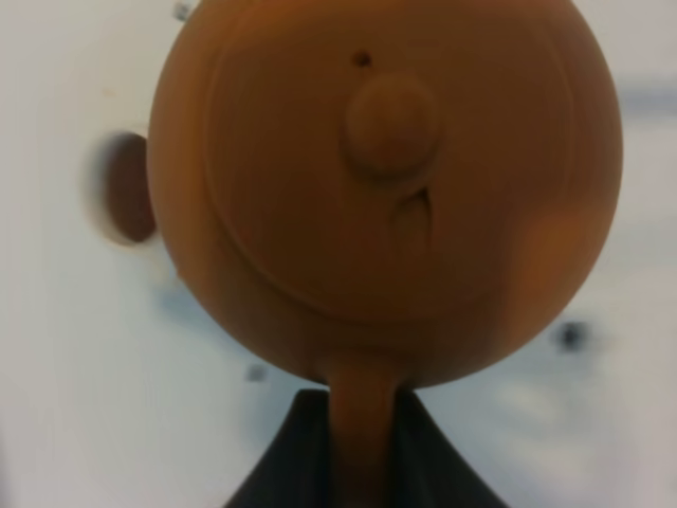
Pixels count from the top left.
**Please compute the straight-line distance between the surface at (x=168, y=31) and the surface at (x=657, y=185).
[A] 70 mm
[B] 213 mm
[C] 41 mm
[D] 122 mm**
B

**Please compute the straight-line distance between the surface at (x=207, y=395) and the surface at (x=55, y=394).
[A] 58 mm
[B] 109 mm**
B

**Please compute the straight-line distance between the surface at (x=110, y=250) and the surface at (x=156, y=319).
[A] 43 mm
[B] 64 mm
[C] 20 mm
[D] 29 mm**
A

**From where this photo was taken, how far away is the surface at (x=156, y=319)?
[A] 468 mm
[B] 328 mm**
B

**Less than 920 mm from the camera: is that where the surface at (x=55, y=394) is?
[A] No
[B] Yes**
B

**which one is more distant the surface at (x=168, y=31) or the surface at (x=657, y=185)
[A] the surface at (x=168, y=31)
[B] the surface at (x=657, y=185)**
A

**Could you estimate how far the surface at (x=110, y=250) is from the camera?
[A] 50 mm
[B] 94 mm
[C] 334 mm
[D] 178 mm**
C

